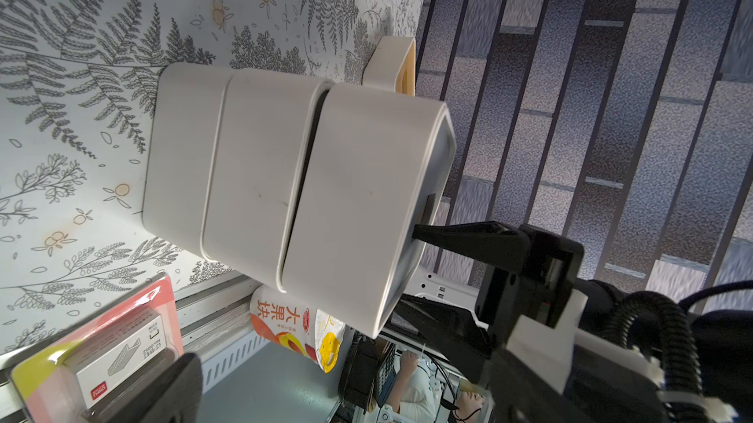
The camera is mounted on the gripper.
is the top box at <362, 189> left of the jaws No
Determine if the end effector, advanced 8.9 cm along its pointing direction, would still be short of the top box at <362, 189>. No
